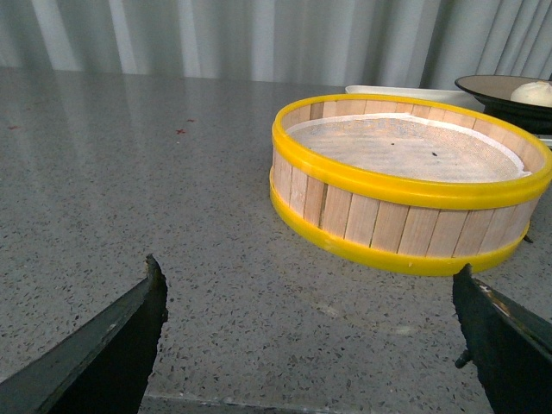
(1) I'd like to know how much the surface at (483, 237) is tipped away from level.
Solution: 89 degrees
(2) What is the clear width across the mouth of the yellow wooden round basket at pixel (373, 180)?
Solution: 0.210 metres
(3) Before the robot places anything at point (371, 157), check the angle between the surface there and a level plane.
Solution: 1 degree
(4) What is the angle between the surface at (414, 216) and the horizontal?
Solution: 90 degrees
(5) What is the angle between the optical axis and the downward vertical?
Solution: 59 degrees
